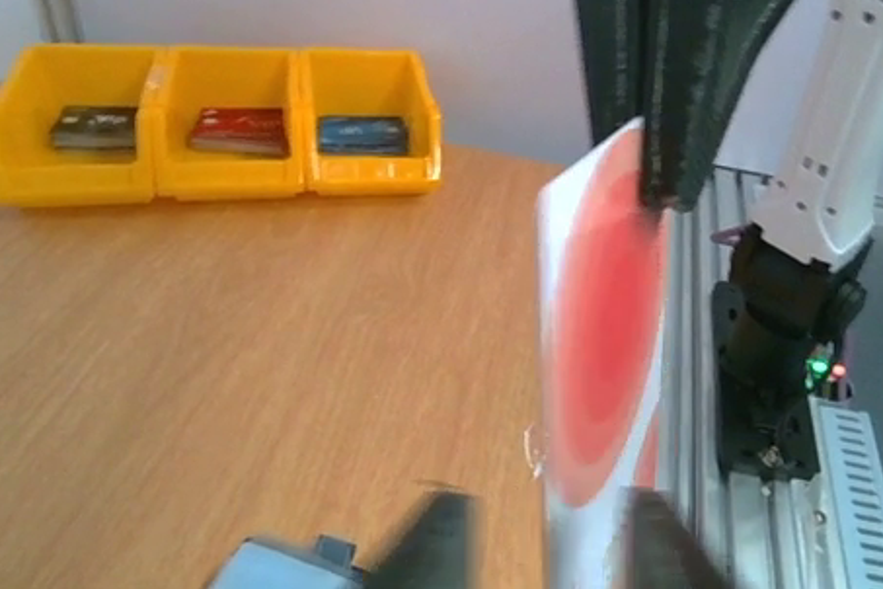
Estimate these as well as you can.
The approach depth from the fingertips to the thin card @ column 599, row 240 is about 0.8 in.
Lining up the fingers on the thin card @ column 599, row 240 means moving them 0.2 in to the right and 1.2 in up.
